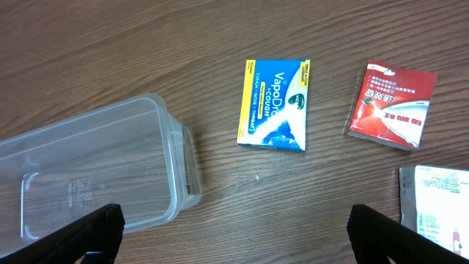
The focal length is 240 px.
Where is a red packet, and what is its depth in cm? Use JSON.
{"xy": [390, 105], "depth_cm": 25.9}
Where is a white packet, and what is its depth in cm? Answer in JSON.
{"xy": [436, 205], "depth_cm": 22.2}
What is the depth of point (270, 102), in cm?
28.9
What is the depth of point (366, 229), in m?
0.08
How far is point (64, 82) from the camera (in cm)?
41.3
